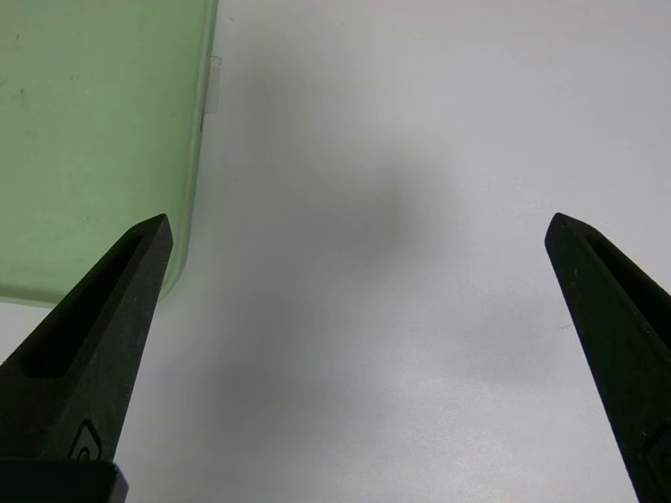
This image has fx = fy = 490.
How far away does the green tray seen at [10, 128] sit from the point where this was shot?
I'd estimate 26.2 cm.

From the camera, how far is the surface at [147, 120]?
Depth: 25.7 cm.

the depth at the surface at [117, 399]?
Maybe 8.4 cm.

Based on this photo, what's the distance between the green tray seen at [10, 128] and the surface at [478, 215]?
25.8 cm

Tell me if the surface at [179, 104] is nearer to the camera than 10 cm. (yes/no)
No

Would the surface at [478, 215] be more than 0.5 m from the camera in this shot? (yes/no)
No

